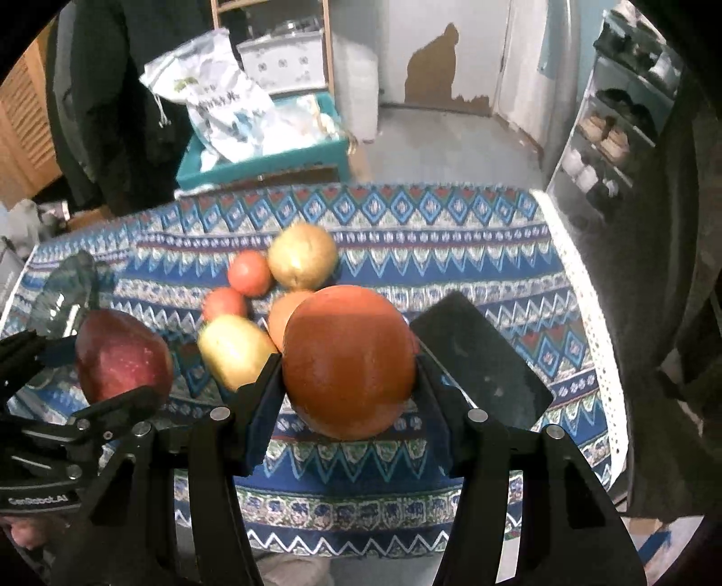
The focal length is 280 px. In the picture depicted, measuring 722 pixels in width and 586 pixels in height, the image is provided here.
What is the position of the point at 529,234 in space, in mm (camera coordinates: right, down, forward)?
(234, -74, 301)

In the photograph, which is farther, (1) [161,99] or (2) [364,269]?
(1) [161,99]

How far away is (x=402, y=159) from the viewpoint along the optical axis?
1.033m

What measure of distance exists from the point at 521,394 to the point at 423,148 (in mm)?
1147

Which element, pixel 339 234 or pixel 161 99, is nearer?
pixel 339 234

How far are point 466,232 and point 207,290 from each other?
319 millimetres

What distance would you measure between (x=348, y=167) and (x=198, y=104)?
34.8 centimetres

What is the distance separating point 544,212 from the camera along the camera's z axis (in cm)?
30.5

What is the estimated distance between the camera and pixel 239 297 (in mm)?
255

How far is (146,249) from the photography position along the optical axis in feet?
0.991

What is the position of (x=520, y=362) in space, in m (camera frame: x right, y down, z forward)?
(0.167, 0.069, 0.228)

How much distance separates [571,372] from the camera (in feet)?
0.694

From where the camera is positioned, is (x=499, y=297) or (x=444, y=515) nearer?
(x=444, y=515)

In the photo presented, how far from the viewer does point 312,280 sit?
25.1cm

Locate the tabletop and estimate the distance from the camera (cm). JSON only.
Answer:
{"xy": [451, 235], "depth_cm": 31.8}

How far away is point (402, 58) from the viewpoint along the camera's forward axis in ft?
3.544

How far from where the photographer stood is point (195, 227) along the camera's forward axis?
0.332 m

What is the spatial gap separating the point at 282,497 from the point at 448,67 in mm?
1796
